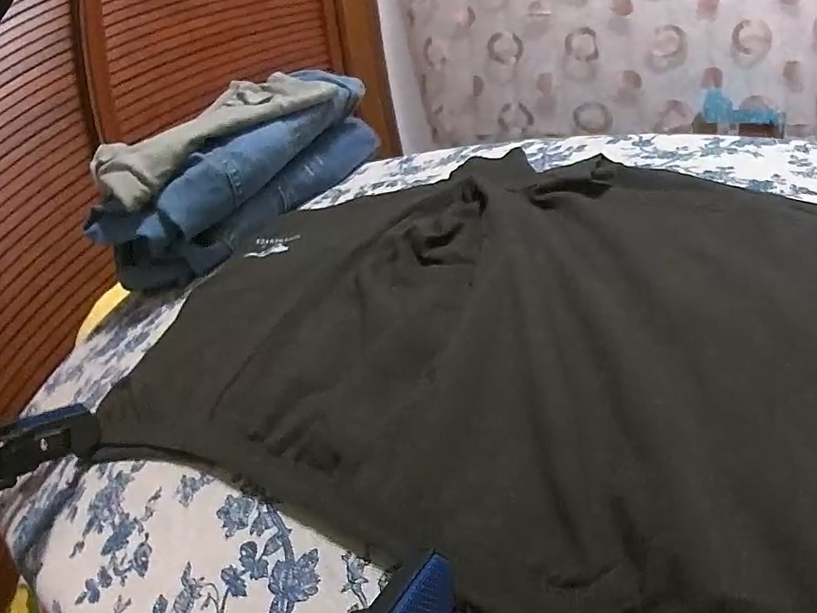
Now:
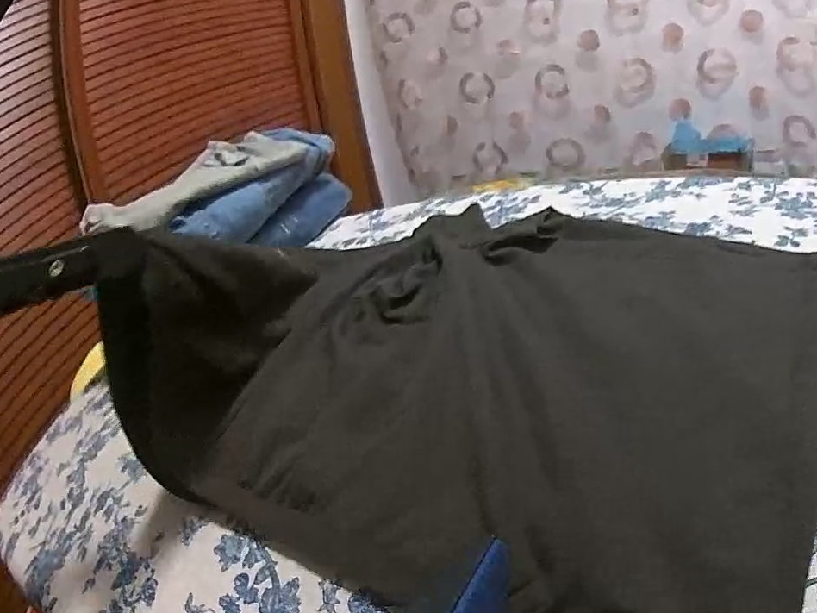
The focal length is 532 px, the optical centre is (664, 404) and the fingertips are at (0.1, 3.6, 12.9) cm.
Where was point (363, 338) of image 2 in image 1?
[397, 281]
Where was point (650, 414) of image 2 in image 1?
[736, 374]
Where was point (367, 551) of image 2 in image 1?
[405, 521]
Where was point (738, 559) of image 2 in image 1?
out of view
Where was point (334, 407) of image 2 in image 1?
[365, 356]
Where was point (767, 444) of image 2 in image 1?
out of view
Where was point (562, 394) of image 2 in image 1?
[635, 348]
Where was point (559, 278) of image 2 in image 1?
[617, 226]
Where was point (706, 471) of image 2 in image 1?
[805, 441]
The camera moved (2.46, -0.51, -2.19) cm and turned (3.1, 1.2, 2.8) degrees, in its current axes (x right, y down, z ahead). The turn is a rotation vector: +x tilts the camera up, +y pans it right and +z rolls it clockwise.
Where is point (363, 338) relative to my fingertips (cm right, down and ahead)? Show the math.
In image 1: (397, 281)
Lens distortion: too large to triangulate
Estimated depth ~ 24.7 cm
Right of the camera ~ -15.9 cm
Down from the camera ~ -3.5 cm
From the fingertips = (right, down, depth) - fingertips = (-15.9, -3.5, 24.7) - (0.1, 3.6, 12.9) = (-16.0, -7.1, 11.8) cm
Between the fingers? no
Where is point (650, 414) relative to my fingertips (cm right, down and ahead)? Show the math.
In image 1: (736, 374)
Lens distortion: small
With the camera's turn undone = (736, 374) rotated by (-3.1, -1.2, -2.8) degrees = (724, 400)
Parallax in x = 724 - 650 = 74 px
Pixels from centre = 724 - 664 = 60 px
Depth = (focal length * move right - pixels from centre * move ahead) / parallax = (532 * 2.46 - 60 * (-2.19)) / 74 = (1308.72 - (-131.4)) / 74 = 1440.12 / 74 = 19.5 cm
Right of the camera = (x - centre x) * depth / focal length = (650 - 664) * 19.5 / 532 = -0.5 cm
Down from the camera = (y - centre y) * depth / focal length = (414 - 404) * 19.5 / 532 = 0.4 cm
From the fingertips = (right, down, depth) - fingertips = (-0.5, 0.4, 19.5) - (0.1, 3.6, 12.9) = (-0.6, -3.2, 6.6) cm
Between the fingers? no
